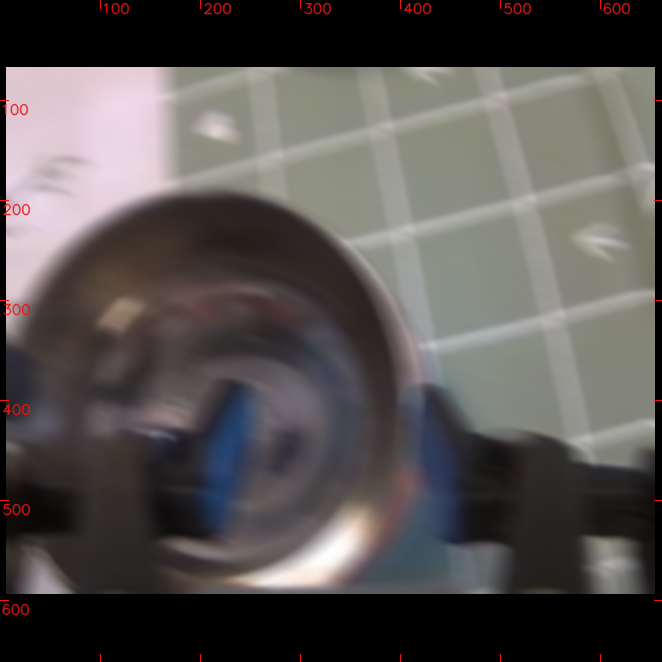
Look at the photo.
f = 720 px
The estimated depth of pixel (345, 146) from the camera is 30.5 centimetres.
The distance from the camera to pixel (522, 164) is 28.2 centimetres.
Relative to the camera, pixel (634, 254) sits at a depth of 26.3 centimetres.
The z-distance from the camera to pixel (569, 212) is 27.3 centimetres.
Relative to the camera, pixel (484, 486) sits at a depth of 9.7 centimetres.
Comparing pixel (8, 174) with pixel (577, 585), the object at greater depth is pixel (8, 174).
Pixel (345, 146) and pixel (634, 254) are 12.9 centimetres apart.
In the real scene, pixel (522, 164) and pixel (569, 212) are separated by 2.8 centimetres, point to point.
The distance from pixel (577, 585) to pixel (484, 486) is 3.3 centimetres.
